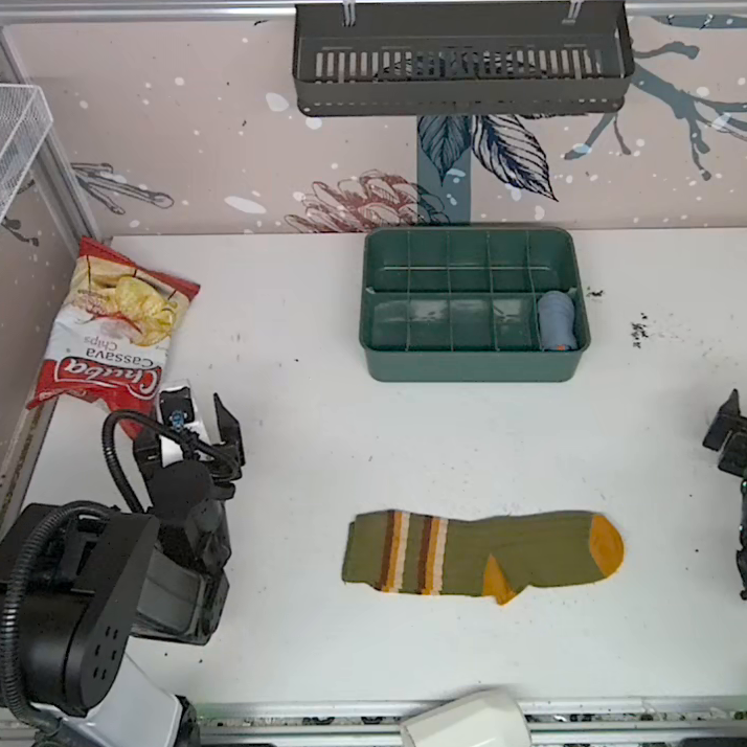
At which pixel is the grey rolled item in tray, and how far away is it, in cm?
(557, 314), 104.4 cm
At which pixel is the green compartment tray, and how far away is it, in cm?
(442, 303), 110.8 cm
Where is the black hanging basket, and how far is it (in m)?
(353, 58), 0.953 m
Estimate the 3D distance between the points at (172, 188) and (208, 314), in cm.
22.1
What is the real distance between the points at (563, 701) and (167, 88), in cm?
91.8
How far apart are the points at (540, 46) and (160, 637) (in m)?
0.777
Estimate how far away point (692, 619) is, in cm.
85.3
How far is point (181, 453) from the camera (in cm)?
76.9
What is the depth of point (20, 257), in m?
1.111
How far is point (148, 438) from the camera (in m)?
0.822
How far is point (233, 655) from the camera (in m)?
0.832
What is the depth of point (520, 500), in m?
0.940
